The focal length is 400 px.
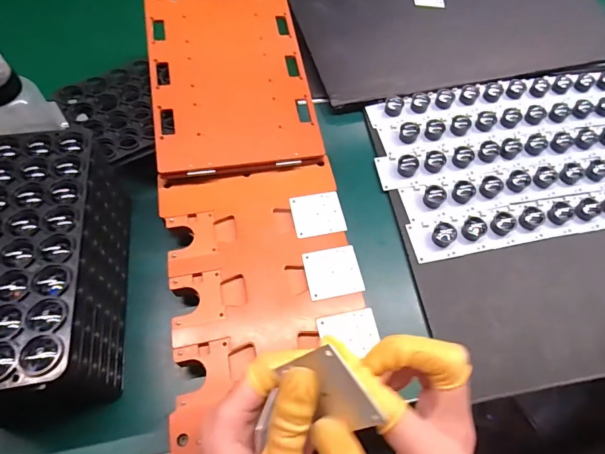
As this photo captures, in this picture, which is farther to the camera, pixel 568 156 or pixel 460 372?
pixel 568 156

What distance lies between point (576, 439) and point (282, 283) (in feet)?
2.717

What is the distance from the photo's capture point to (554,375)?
356 mm

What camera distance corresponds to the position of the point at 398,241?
1.349 ft

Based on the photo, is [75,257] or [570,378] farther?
[570,378]

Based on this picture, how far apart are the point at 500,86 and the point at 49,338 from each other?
0.536m

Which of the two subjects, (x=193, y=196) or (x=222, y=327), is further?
(x=193, y=196)

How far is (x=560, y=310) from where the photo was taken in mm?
392

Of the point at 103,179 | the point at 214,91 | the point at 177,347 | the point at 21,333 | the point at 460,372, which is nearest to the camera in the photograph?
the point at 460,372

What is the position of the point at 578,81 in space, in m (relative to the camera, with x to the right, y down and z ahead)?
(0.366, -0.193, 0.517)

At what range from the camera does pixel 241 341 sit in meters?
0.330

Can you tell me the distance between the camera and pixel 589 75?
0.514 metres

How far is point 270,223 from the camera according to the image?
0.382 metres

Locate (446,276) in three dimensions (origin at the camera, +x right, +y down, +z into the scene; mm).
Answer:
(141, 49, 394)

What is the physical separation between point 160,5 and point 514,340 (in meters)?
0.505

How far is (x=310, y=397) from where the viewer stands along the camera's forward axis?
0.196 metres

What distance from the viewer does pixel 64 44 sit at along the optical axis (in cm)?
73.8

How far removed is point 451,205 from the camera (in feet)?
1.397

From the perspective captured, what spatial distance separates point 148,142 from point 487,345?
0.373m

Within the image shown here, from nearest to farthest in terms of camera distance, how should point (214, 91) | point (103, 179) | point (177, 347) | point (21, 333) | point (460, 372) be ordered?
point (460, 372) < point (21, 333) < point (177, 347) < point (103, 179) < point (214, 91)

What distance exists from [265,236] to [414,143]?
217 millimetres

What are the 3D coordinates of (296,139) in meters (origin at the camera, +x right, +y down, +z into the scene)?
(-0.006, -0.088, 0.407)

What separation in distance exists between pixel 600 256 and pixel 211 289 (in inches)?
15.73
